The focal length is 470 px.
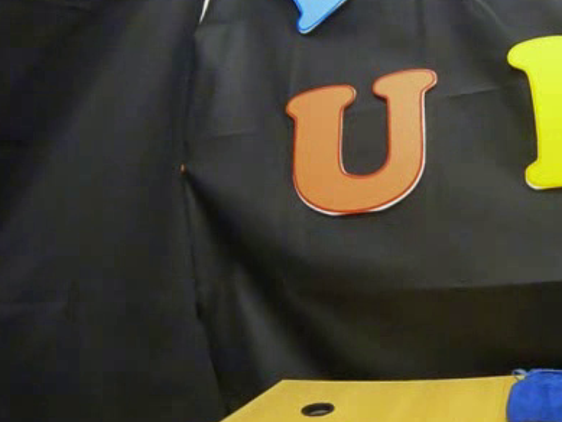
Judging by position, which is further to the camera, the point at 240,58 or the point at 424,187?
the point at 240,58

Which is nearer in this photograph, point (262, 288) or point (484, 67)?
point (484, 67)

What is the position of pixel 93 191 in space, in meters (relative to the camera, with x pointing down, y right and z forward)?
(-0.052, -0.395, 0.899)

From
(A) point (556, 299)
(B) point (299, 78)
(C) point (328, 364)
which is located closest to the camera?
(A) point (556, 299)

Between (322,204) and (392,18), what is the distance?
461 millimetres

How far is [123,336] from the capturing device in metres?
0.873

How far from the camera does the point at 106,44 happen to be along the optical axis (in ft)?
3.148

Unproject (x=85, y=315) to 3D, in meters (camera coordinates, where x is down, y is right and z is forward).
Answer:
(0.208, -0.402, 0.837)

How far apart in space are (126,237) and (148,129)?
0.872 feet

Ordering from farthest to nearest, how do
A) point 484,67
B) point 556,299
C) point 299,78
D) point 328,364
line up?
point 299,78
point 328,364
point 484,67
point 556,299

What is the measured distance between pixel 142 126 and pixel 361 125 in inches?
19.12

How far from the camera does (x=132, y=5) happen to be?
1.010m

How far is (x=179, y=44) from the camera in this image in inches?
42.54

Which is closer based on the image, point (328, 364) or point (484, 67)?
point (484, 67)

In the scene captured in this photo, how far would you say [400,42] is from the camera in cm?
85.4

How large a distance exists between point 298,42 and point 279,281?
22.94 inches

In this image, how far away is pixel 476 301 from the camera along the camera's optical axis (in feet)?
2.230

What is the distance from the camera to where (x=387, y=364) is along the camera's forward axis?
0.776 m

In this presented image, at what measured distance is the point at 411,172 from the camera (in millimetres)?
783

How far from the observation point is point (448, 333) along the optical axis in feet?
2.325

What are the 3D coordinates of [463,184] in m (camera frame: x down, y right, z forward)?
(-0.054, 0.298, 0.722)

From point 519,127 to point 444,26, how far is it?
0.294 meters

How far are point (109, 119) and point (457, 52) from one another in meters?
0.723
